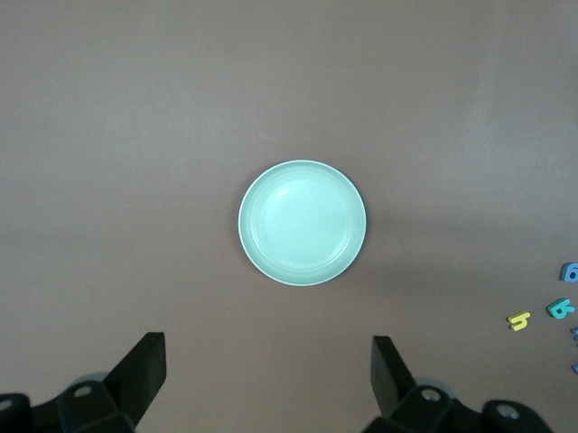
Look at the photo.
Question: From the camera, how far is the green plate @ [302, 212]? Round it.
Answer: 57 centimeters

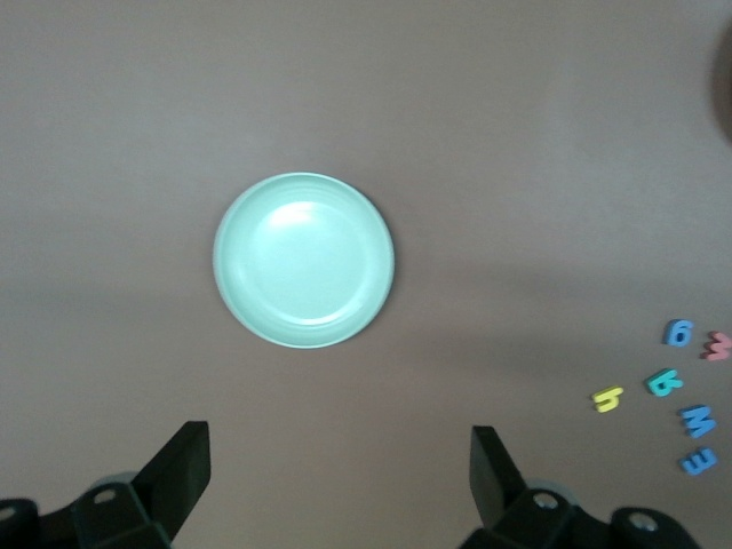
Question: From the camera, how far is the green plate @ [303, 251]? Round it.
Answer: 52 centimeters

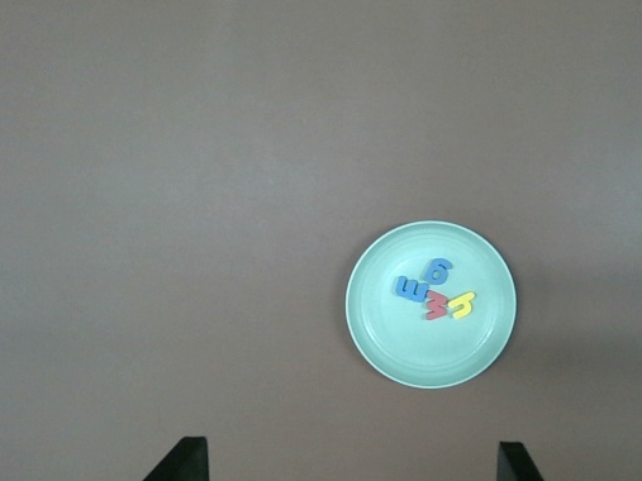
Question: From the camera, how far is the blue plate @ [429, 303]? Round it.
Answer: 60 centimeters

